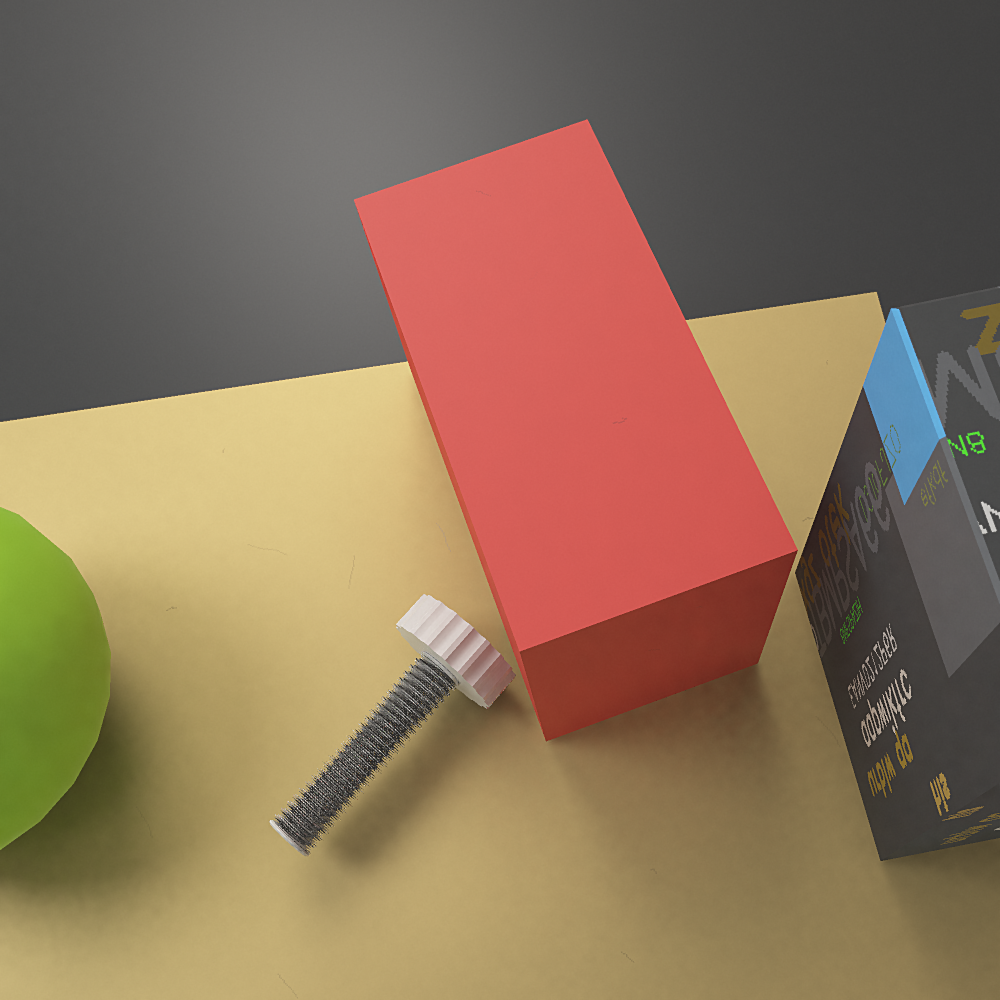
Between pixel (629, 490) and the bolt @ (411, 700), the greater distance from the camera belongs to the bolt @ (411, 700).
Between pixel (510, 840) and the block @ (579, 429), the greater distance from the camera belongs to pixel (510, 840).
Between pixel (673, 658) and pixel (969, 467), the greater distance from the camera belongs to pixel (673, 658).
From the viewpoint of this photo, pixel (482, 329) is 24.3 cm away.
